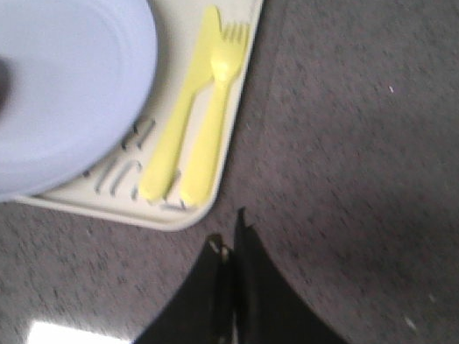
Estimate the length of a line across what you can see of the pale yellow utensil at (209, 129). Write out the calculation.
True size ≈ 14.7 cm
Opposite edges: (190, 204), (236, 25)
Size in the image = sqrt((236 - 190)^2 + (204 - 25)^2) = 185 px
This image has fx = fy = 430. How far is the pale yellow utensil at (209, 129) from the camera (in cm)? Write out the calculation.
Distance = focal length * true size / size in the image = 430 * 14.7 / 185 = 34.2 cm
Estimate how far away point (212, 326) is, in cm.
7.2
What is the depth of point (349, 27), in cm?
34.5
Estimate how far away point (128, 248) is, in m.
0.312
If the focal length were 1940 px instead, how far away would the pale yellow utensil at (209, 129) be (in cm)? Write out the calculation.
Distance = focal length * true size / size in the image = 1940 * 14.7 / 185 = 154.2 cm
